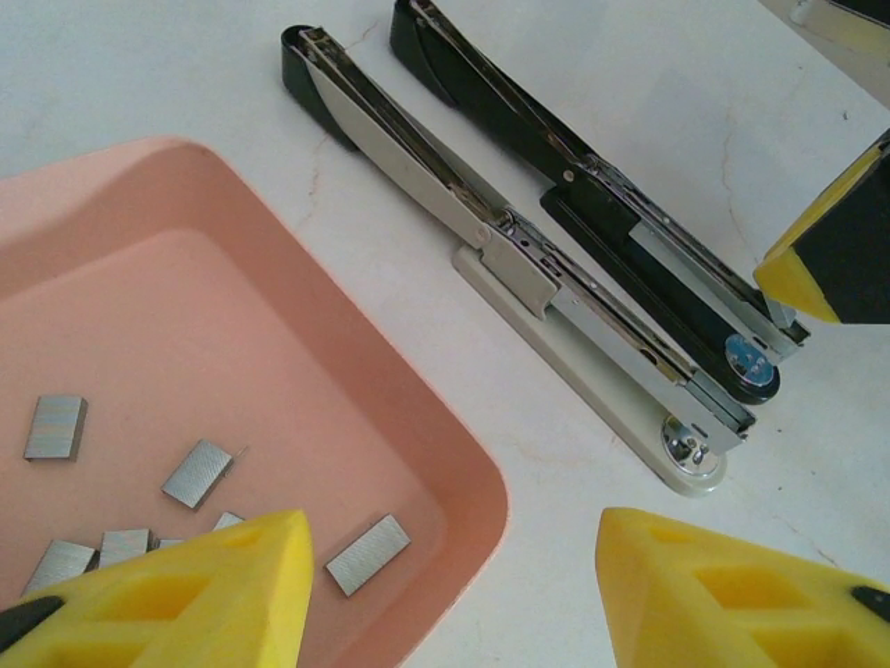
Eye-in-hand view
**The gripper needs to line up with the pink tray at <459, 459>; what side-to-side move does that take in cm? Reply in plain English.**
The lateral move that lines the hand up with the pink tray at <459, 459> is 0.2 cm to the right.

**How far does the arm still need to advance before the fingertips are even with the pink tray at <459, 459> in cm? Reply in plain English.**
The axial distance from the jaws to the pink tray at <459, 459> is 7.3 cm.

